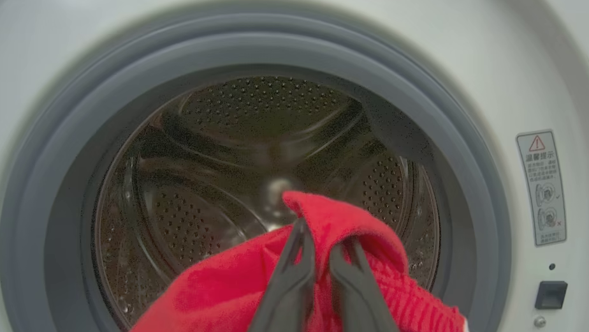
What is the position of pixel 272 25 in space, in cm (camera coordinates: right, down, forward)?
(-1.1, -7.4, 16.6)

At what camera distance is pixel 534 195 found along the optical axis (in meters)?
0.182

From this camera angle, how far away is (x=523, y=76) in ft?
0.550

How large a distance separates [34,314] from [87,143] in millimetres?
120

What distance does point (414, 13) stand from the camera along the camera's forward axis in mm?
163

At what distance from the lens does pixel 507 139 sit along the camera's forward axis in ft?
0.581

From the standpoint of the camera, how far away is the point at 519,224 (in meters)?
0.186

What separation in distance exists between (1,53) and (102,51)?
0.055 metres

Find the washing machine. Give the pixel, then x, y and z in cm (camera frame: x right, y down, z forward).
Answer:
[581,48], at (16.0, -6.6, 15.6)

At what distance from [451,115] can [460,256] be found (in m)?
0.093

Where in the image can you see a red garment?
[212, 329]

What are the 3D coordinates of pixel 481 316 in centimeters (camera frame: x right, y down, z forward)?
(12.6, 10.1, 19.4)

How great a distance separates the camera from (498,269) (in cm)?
19.0

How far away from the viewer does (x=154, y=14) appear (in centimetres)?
17.1

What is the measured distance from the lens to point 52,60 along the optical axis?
6.92 inches

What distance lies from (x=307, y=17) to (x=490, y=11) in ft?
0.331
